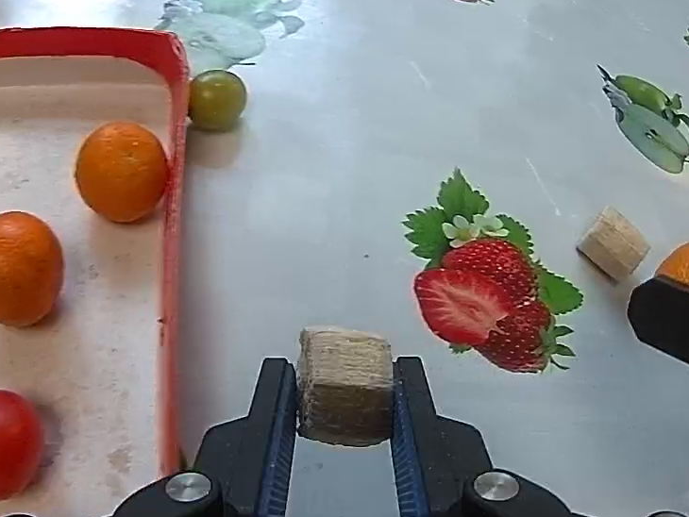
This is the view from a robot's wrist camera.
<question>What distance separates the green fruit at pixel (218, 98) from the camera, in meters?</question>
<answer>Roughly 0.237 m.</answer>
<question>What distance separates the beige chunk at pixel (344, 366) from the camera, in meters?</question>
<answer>Roughly 0.112 m.</answer>
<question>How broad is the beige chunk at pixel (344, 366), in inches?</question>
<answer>My estimate is 0.7 in.</answer>
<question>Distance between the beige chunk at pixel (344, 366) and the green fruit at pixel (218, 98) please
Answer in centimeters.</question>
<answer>I'd say 15.8 cm.</answer>
